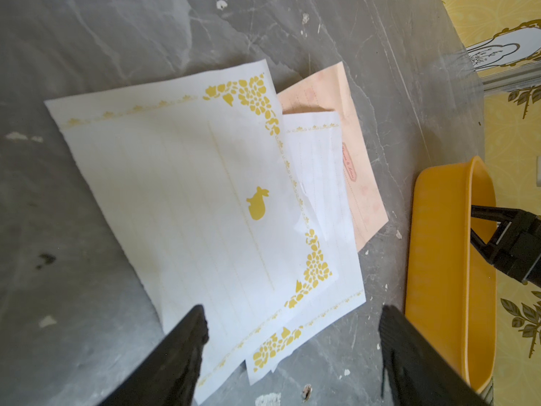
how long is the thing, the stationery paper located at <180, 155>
14 centimeters

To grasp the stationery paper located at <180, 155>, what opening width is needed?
10 centimeters

